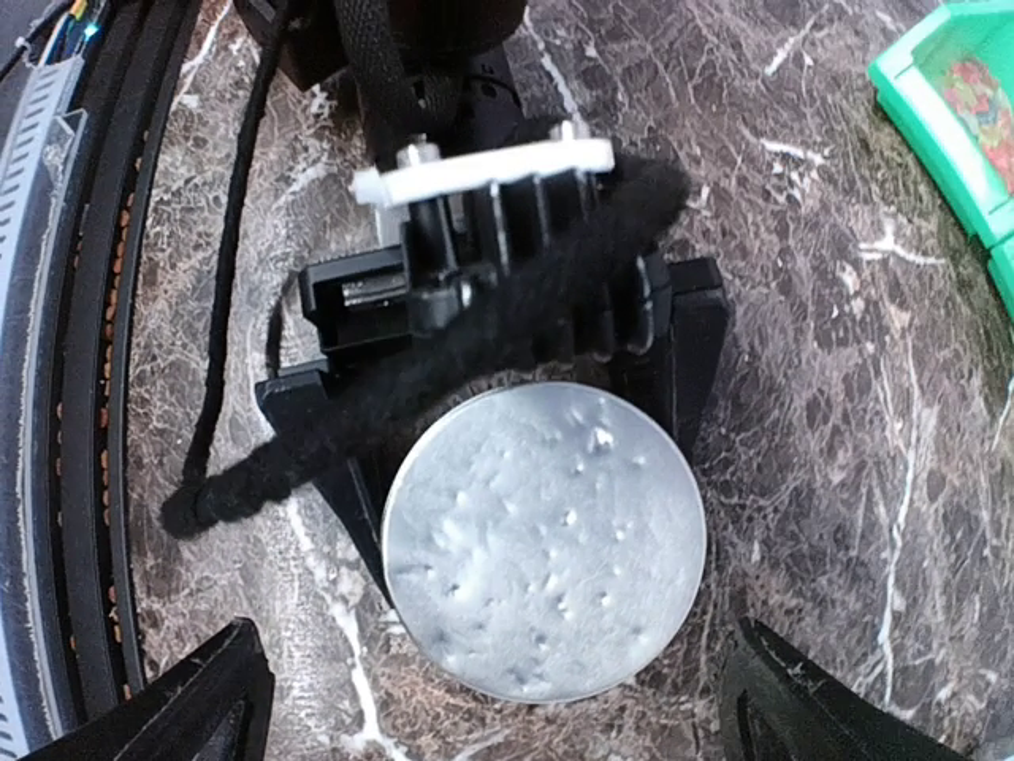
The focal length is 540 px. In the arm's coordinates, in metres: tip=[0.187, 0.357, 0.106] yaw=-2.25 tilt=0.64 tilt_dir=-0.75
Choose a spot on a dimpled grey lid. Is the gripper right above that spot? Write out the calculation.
Dimpled grey lid: pixel (544, 519)
Going straight down, the gripper lands at: (488, 622)
Error right in the picture ≈ 0.014 m
Error up in the picture ≈ 0.024 m
Picture right, in the arm's axes = (cos(yaw), sin(yaw)) = (cos(-2.25), sin(-2.25)) = (-0.628, -0.778)
Picture up, in the arm's axes = (-sin(yaw), cos(yaw)) = (0.778, -0.628)
Move = error right * picture right + error up * picture up = 0.014 * (-0.628, -0.778) + 0.024 * (0.778, -0.628) = (0.010, -0.026) m
Target = tip + move = (0.187, 0.357) + (0.010, -0.026) = (0.197, 0.331) m
Length of the move = sqrt(0.010^2 + (-0.026)^2) = 0.028 m
Lined up (within 0.02 m)? 0.028 >= 0.02, so no
